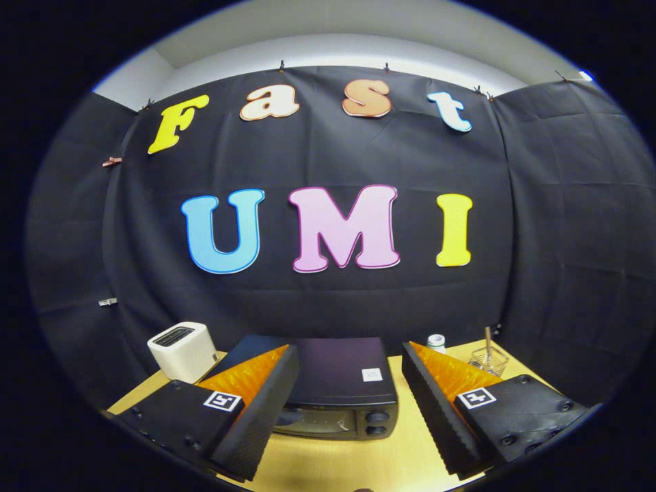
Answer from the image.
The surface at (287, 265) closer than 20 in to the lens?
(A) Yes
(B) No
(B) No

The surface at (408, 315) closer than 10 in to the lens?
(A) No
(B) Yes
(A) No

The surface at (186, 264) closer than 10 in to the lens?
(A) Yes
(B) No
(B) No

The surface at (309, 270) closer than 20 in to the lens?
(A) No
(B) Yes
(A) No

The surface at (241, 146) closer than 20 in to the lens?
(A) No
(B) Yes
(A) No

